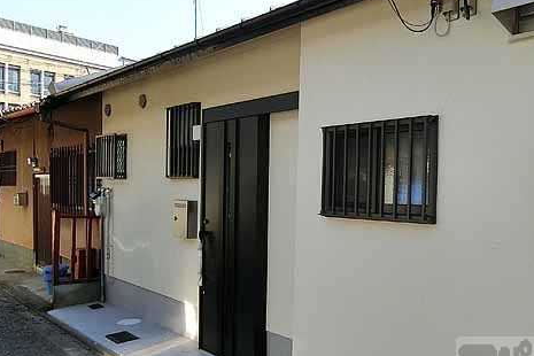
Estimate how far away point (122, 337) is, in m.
5.12
